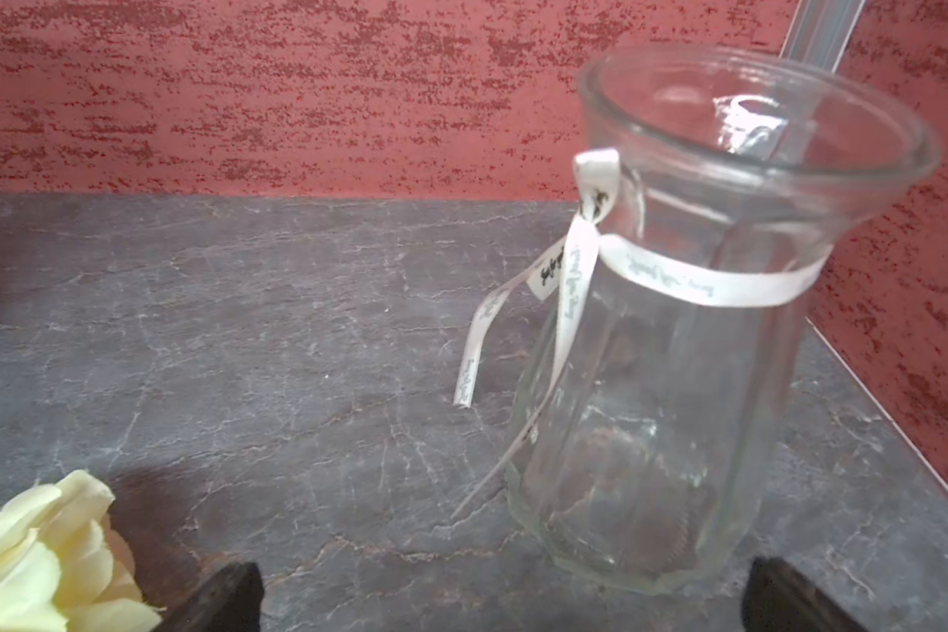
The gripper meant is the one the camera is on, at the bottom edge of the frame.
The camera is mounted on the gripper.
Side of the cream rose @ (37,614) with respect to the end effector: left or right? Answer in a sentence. To grasp the cream rose @ (37,614), the jaws have to slide left.
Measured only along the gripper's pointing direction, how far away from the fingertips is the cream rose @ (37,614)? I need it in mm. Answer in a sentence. Depth-wise, along the approach, the cream rose @ (37,614) lies in front of the fingers by 31 millimetres.
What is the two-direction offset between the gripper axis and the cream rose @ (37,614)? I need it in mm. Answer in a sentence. To line the gripper up with the cream rose @ (37,614) in its own frame, it should move 133 millimetres left and 54 millimetres down.
